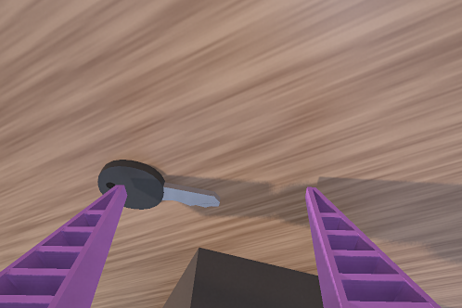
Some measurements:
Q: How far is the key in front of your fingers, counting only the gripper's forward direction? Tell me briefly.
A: Something like 0.5 cm.
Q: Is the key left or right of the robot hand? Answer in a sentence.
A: That's left.
